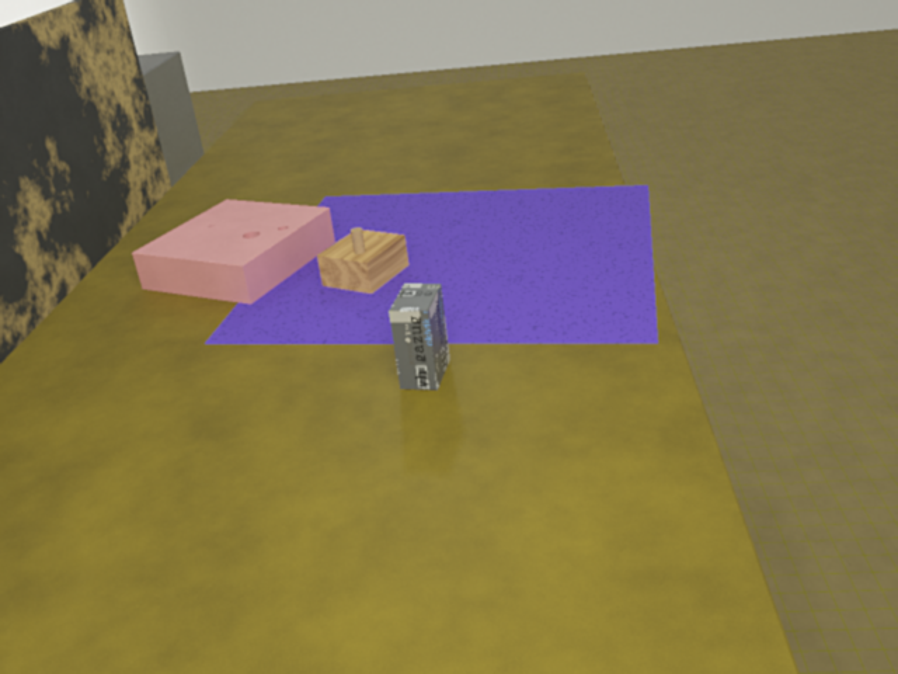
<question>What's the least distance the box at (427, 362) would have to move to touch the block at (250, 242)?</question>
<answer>21 centimetres</answer>
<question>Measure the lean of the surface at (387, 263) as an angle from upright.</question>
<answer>0°</answer>
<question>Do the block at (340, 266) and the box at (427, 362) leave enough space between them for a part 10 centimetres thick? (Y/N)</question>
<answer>Y</answer>
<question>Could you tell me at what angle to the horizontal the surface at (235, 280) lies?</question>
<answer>90°</answer>
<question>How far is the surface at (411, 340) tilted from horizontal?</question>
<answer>90°</answer>
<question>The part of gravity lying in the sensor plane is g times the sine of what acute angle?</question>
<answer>62°</answer>
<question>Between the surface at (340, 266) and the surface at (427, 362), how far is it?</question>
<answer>22 centimetres</answer>
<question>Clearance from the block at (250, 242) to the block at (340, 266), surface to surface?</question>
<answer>5 centimetres</answer>
